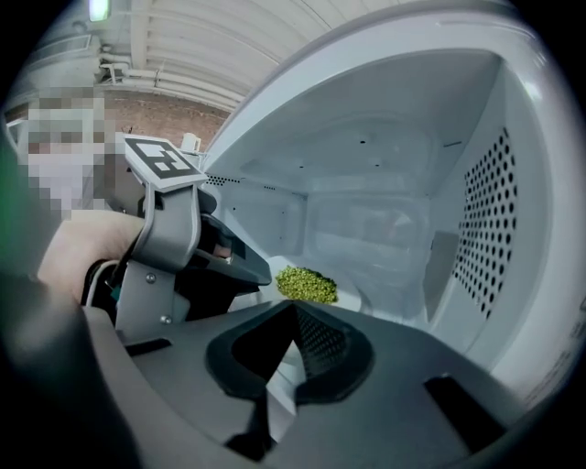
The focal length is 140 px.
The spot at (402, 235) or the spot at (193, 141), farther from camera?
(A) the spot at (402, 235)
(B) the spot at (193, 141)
B
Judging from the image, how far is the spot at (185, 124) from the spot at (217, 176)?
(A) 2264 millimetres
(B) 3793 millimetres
A
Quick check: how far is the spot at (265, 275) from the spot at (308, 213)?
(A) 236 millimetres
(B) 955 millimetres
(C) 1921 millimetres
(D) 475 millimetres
A
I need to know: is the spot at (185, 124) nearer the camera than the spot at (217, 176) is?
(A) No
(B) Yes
A
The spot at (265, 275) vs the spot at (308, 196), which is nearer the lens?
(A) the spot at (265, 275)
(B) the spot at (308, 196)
A
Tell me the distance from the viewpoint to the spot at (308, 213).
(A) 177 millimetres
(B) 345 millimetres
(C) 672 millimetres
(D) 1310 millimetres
B
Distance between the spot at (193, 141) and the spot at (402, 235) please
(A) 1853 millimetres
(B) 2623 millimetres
A
